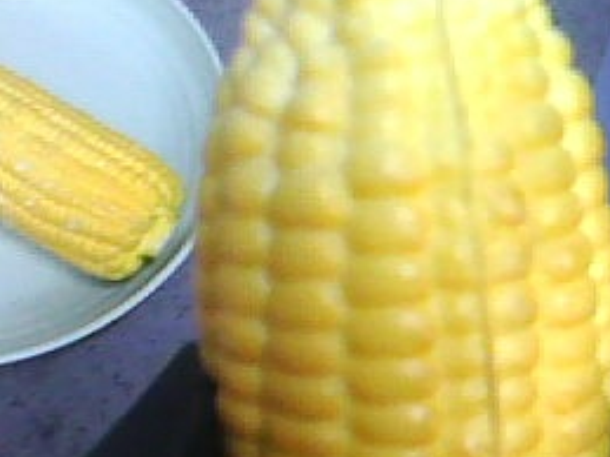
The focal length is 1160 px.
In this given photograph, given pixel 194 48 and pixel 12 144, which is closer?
pixel 12 144

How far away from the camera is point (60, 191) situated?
0.433 m

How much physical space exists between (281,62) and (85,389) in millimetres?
362

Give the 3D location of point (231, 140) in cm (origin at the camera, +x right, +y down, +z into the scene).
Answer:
(-0.6, -0.7, 9.9)

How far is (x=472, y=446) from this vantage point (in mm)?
92

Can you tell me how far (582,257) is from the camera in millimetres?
98

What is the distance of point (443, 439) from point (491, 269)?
0.045 feet

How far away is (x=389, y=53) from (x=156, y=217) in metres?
0.353

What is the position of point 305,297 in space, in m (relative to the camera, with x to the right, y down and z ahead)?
(0.000, 0.006, 0.094)

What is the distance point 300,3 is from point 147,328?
0.371 metres

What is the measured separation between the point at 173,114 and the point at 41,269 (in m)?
0.085

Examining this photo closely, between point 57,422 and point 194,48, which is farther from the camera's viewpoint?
point 194,48

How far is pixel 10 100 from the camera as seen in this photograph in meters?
0.436

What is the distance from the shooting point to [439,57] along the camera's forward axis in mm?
92

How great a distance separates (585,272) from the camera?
9.9cm

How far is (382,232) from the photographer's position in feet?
0.301

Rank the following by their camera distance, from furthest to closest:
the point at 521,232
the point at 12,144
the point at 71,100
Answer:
the point at 71,100
the point at 12,144
the point at 521,232

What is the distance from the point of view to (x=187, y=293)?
465 millimetres

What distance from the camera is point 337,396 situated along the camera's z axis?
3.69 inches

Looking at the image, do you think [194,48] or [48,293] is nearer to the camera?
[48,293]

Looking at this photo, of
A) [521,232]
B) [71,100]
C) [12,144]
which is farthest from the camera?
[71,100]

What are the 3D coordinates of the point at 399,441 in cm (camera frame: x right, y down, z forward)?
(0.7, 1.7, 9.3)
